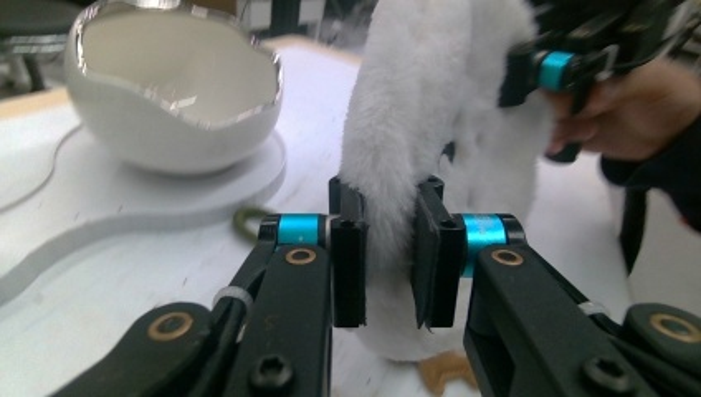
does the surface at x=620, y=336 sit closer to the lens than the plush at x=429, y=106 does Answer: yes
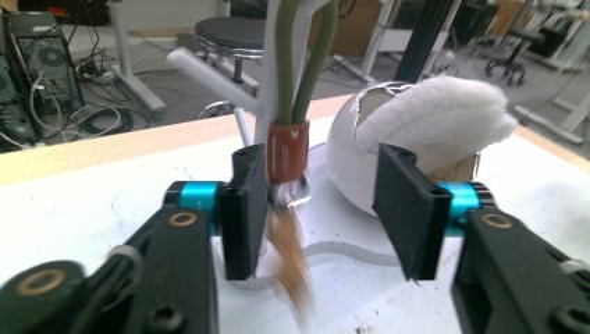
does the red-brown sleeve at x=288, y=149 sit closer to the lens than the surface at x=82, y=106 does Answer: yes
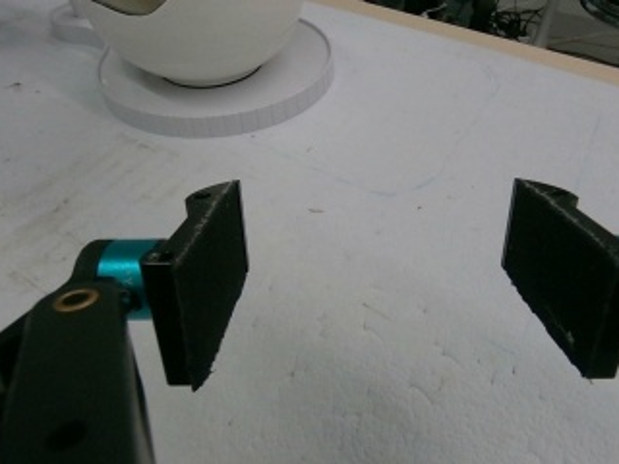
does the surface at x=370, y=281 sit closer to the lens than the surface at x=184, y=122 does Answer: yes
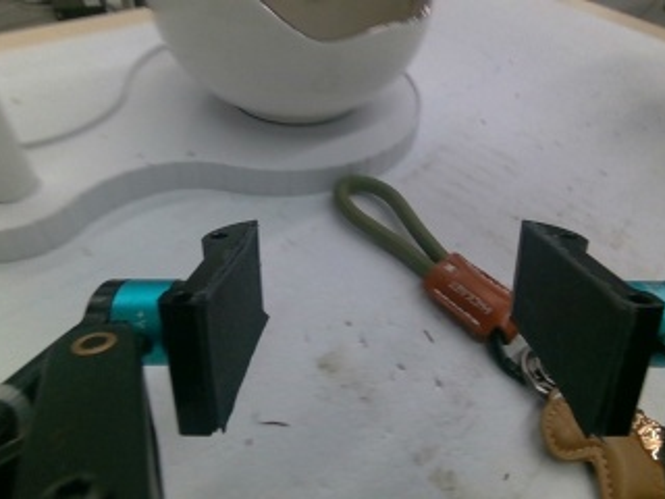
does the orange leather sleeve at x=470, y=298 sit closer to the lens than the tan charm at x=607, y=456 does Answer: no
